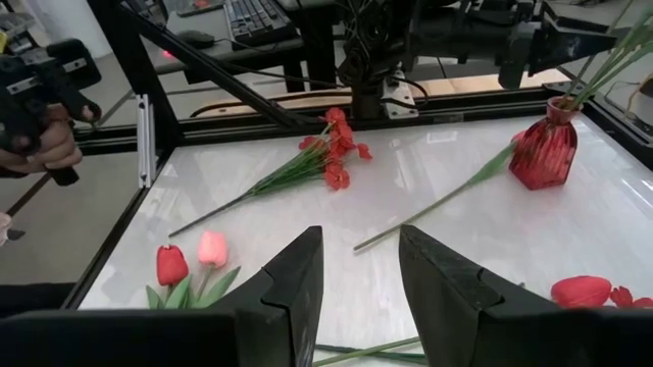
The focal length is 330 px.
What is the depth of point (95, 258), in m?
0.42
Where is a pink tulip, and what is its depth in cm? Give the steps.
Position in the image: (214, 251)
Opposite edges: (211, 264), (216, 232)
Size in the image = √((216 - 211)² + (264 - 232)²) = 32 px
Physical size ≈ 3.9 cm
Distance from the camera = focal length × physical size / size in the image = 330 × 3.9 / 32 = 40.2 cm
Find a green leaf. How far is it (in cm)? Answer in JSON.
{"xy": [176, 301], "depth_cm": 34.0}
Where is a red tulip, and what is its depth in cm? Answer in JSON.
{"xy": [582, 292], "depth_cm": 28.9}
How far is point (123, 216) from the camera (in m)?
0.47
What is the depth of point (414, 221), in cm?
41.4
